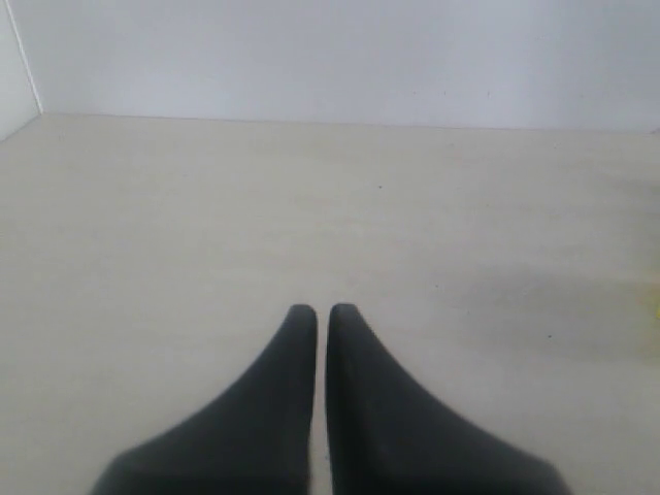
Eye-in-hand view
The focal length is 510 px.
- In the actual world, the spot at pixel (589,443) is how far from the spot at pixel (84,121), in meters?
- Just about 0.705 meters.
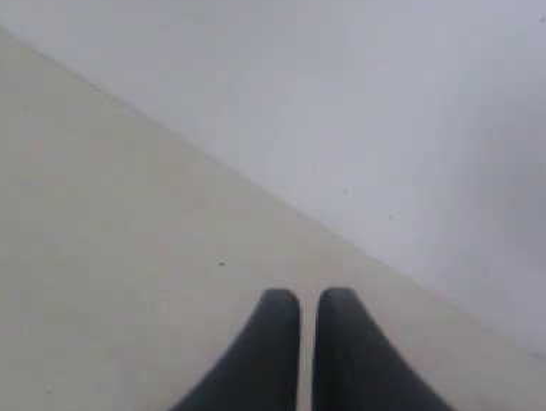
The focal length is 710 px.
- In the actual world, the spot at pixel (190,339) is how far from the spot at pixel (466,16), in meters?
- Just about 0.371 meters.
